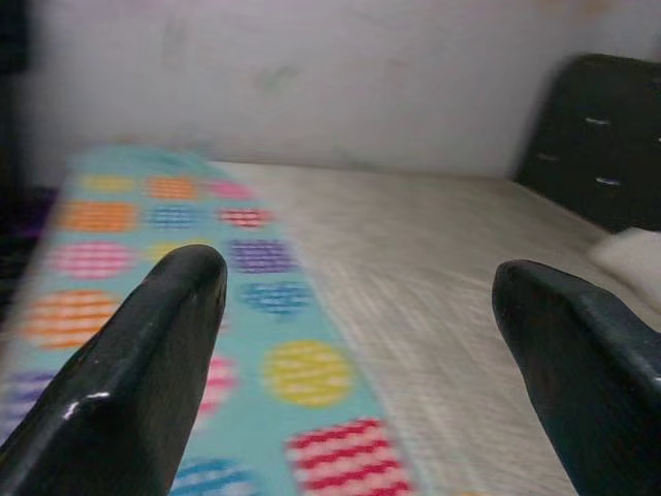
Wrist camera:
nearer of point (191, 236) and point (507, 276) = point (507, 276)
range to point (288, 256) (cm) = 87.7
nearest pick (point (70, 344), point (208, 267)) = point (208, 267)
